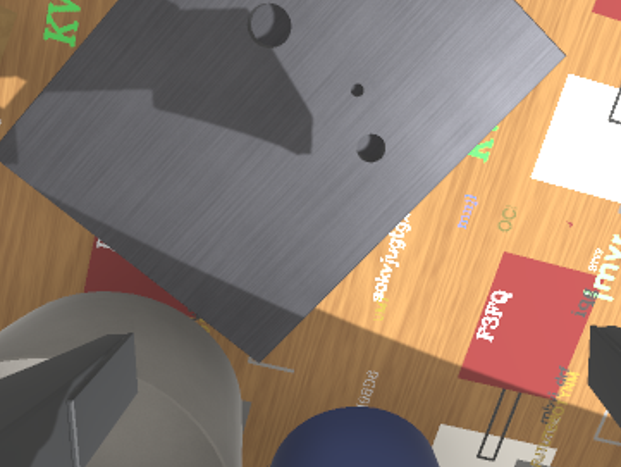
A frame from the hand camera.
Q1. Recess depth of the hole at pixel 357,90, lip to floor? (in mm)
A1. 6mm

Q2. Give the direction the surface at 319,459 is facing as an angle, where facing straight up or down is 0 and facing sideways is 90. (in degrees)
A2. 85 deg

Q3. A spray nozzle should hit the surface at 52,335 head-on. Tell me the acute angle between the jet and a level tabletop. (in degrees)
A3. 4 deg

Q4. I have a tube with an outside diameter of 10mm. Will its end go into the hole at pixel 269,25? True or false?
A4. true

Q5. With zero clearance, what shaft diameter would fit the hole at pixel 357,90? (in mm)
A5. 5mm

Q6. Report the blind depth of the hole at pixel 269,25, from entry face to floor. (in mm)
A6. 12mm

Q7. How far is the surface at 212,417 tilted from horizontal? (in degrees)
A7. 87 deg

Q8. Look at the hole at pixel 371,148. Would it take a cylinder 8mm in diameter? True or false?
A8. true

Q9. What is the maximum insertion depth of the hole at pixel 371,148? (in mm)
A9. 10mm

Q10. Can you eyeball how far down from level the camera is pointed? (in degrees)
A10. 70 deg

